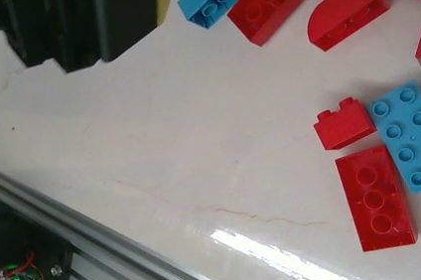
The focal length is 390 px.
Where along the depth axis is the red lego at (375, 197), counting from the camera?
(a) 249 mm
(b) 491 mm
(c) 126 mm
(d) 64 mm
(a) 249 mm
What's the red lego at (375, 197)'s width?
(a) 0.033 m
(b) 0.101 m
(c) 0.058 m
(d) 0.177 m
(a) 0.033 m
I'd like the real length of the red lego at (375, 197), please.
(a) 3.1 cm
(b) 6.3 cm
(b) 6.3 cm
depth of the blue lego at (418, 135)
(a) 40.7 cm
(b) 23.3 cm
(b) 23.3 cm
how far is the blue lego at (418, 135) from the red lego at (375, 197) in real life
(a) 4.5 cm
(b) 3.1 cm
(a) 4.5 cm
